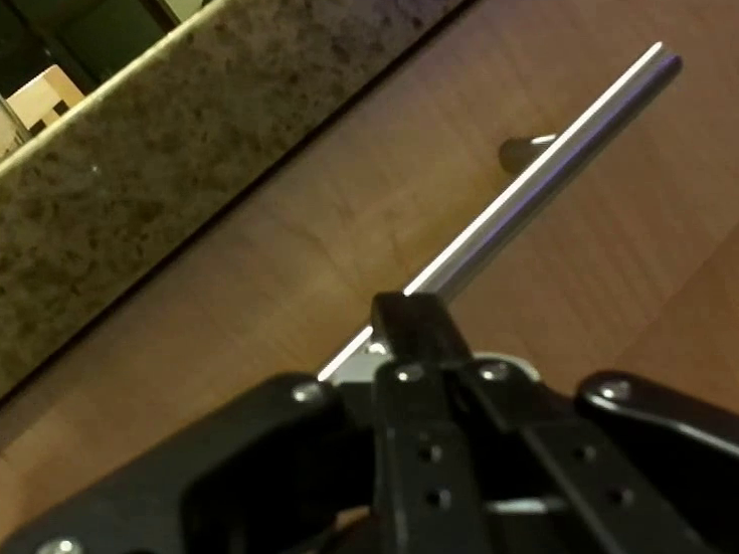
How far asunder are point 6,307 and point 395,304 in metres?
0.087

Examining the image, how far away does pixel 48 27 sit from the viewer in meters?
4.183

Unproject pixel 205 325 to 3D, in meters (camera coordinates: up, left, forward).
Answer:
(-0.013, 0.043, 0.190)

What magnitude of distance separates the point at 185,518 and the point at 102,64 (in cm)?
470.9

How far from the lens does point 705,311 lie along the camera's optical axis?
288mm

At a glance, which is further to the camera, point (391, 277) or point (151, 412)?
point (391, 277)

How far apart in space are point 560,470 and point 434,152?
0.128 metres

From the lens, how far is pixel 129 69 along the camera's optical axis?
0.166m

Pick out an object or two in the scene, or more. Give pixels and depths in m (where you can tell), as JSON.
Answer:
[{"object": "drawer", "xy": [737, 96]}, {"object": "round metal bar handle", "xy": [541, 176], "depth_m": 0.192}]

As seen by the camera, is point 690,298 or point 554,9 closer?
point 554,9

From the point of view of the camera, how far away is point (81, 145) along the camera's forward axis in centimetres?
16.2

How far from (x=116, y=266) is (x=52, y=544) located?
0.309ft

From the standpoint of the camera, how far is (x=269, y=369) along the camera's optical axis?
0.659 feet

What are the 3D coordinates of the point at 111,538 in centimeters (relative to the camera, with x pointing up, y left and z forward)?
(-3.1, 3.1, 8.6)

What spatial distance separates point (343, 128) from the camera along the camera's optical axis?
197 millimetres

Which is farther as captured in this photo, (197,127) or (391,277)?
(391,277)

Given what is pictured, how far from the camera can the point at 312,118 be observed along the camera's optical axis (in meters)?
0.188

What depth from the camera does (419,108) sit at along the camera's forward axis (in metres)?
0.207
